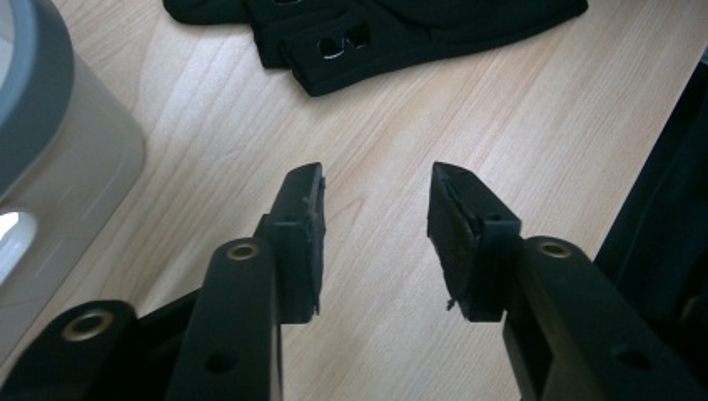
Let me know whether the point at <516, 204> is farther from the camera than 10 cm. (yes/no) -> yes
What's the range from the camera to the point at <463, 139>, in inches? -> 7.7 in
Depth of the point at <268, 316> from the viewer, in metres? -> 0.060 m
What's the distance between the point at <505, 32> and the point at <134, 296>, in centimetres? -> 22.7 cm
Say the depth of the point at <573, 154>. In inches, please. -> 8.1 in
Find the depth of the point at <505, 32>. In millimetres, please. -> 196 mm
